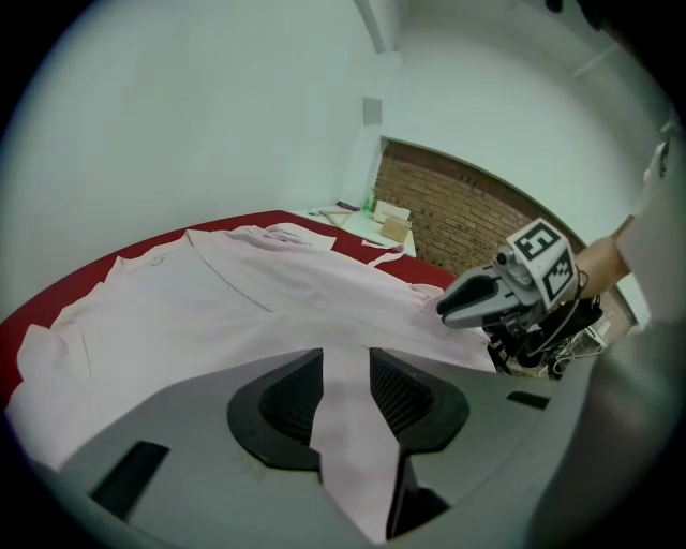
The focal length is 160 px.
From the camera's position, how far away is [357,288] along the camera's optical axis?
271 millimetres

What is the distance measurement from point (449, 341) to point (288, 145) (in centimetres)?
85.1

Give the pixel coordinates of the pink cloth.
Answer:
(346, 429)

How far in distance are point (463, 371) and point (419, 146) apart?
5.162ft

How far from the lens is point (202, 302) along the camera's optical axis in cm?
17.0

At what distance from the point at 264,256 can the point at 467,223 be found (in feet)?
5.316

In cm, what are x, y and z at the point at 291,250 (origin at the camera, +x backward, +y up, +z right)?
(-33.1, 4.4, -12.1)

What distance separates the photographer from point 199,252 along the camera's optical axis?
26.2cm

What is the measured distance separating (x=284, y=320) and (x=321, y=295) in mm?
70

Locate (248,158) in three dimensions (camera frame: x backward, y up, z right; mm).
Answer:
(-439, 390, -344)

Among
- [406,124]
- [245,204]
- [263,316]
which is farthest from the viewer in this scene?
[406,124]

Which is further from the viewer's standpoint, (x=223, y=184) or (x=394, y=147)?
(x=394, y=147)

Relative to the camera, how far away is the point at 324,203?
103.7 centimetres

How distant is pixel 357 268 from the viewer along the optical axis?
336mm

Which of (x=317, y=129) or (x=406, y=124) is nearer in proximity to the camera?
(x=317, y=129)

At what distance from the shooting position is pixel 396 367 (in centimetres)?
7.4

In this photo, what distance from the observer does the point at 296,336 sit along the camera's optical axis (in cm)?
17.6

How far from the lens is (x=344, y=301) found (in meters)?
0.247
